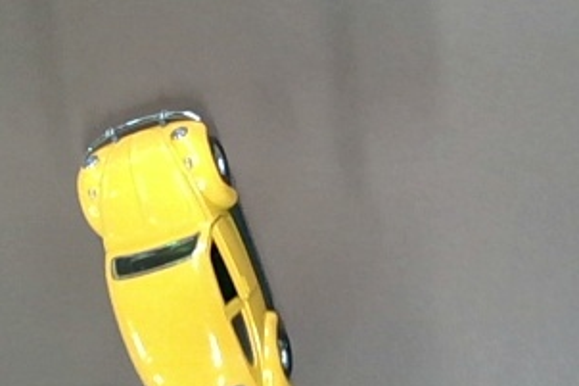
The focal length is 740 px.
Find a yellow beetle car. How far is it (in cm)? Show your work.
Location: (206, 340)
Opposite edges: (113, 307), (257, 258)
Size in the image = √((257 - 113)² + (307 - 258)²) = 152 px
Physical size ≈ 5.0 cm
Distance = focal length · physical size / size in the image = 740 · 5.0 / 152 = 24.3 cm
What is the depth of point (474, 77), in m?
0.23
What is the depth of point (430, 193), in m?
0.24
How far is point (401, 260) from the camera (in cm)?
24.8
